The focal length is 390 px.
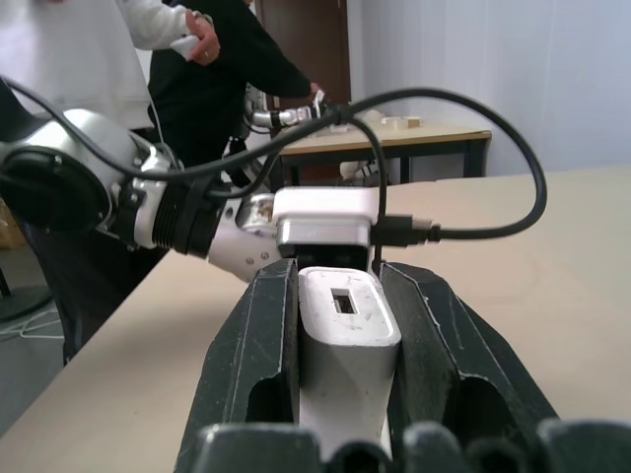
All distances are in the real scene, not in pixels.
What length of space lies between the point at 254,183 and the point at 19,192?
5.44 inches

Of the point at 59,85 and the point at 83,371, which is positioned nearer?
the point at 83,371

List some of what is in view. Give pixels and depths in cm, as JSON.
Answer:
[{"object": "white charger", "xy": [345, 315], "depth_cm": 8.6}]

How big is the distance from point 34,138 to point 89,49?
2.502 feet

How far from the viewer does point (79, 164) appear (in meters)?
0.228

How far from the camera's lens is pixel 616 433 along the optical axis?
4.9cm

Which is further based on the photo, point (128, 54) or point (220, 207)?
point (128, 54)

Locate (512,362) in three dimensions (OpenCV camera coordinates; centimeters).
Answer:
(3.3, 2.0, 6.2)

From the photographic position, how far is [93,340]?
0.325 metres

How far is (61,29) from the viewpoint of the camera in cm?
79.9

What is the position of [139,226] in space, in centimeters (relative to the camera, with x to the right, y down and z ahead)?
(-11.2, -0.7, 25.5)

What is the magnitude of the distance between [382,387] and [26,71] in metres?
0.981

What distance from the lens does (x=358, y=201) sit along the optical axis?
0.533ft

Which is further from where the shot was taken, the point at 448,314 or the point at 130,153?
the point at 130,153

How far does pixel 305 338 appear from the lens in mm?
80

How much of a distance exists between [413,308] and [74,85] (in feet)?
3.188

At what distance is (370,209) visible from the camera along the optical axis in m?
0.162

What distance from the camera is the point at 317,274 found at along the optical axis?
0.102 metres
